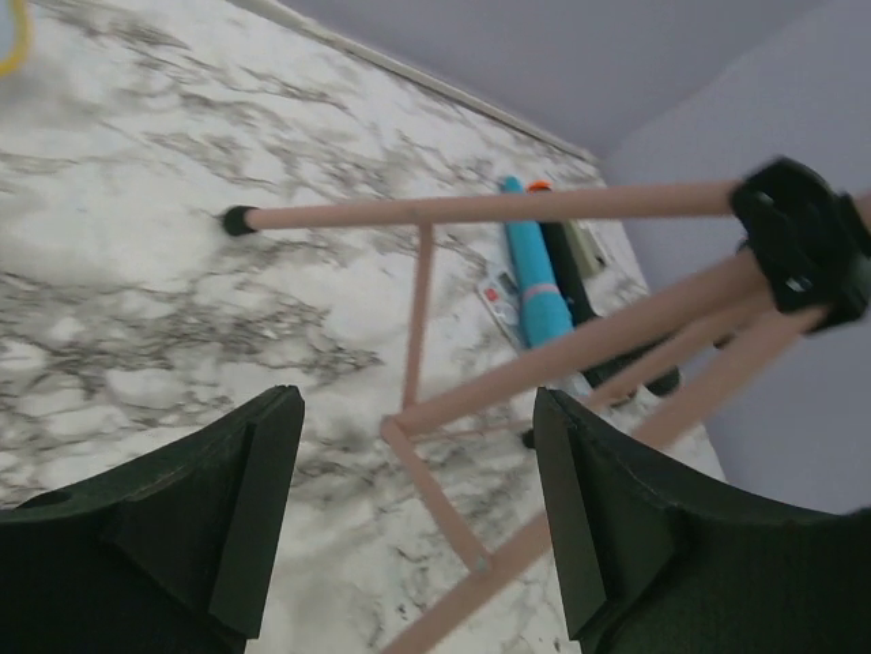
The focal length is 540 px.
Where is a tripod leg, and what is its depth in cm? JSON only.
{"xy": [766, 339], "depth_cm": 17.7}
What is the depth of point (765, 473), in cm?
72.5
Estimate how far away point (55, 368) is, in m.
0.260
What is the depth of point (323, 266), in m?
0.402
